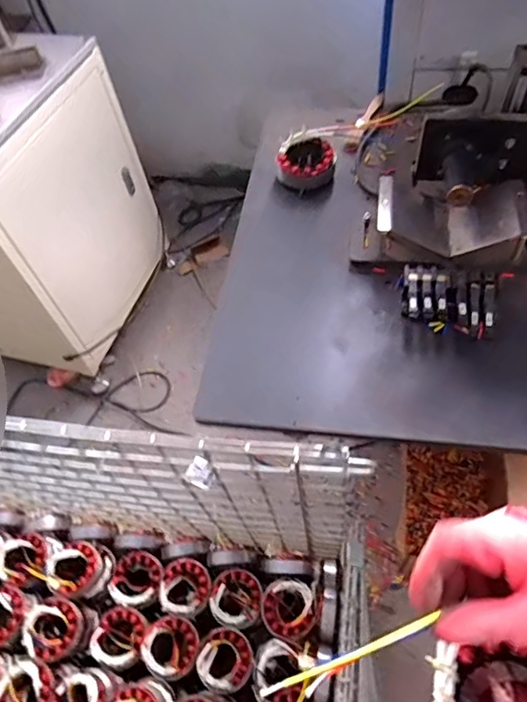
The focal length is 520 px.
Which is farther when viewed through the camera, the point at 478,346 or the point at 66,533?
the point at 66,533

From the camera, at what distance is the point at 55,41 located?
3.894ft

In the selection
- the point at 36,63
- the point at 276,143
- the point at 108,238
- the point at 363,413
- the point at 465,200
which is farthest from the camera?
the point at 108,238

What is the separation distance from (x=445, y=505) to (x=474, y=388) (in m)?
0.785

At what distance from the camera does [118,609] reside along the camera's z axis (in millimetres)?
870

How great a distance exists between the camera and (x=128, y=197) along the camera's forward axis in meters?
1.450

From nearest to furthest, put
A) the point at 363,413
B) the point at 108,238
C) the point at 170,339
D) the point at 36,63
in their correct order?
1. the point at 363,413
2. the point at 36,63
3. the point at 108,238
4. the point at 170,339

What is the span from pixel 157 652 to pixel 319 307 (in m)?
0.642

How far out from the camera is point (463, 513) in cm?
124.4

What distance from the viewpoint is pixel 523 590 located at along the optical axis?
0.283 meters

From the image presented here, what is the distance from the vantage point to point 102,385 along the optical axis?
1527 millimetres

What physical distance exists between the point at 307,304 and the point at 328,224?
0.461 feet

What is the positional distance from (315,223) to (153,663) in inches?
28.29

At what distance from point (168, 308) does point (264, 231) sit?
3.345 feet

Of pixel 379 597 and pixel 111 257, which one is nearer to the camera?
pixel 379 597

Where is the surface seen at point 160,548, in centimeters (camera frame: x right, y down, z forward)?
(-18.6, 35.9, 94.6)

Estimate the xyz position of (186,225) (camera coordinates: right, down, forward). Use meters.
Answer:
(-0.281, -0.464, 1.911)

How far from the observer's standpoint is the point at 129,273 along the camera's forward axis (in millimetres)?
1509

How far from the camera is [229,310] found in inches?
25.41

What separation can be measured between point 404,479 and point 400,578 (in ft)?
0.755

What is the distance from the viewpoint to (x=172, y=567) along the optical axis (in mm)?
889

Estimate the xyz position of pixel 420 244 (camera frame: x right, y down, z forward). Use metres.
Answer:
(0.198, -0.134, 0.641)

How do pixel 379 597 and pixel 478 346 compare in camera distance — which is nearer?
pixel 478 346
